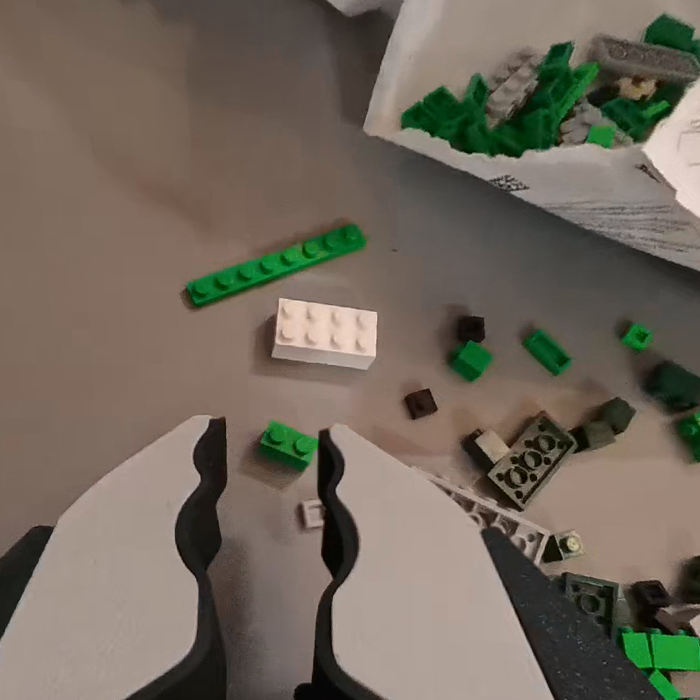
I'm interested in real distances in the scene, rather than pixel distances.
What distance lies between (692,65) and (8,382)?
286 millimetres

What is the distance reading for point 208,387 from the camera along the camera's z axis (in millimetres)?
176

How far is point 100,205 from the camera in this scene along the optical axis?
0.20 metres

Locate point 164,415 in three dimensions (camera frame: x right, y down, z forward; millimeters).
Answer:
(-57, 21, 168)

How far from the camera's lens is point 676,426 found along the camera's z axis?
0.706 ft

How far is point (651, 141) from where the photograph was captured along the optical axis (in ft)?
0.48

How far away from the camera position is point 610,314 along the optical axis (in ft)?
0.75

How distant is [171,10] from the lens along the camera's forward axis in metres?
0.24

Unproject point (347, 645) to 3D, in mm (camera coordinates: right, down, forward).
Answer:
(0, 38, 68)

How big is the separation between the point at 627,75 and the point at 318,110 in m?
0.12

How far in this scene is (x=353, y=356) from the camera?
0.606ft

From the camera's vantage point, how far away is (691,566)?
7.54 inches

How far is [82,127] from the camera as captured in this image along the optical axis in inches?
8.12

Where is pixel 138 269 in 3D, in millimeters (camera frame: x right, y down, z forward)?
(-70, -24, 188)
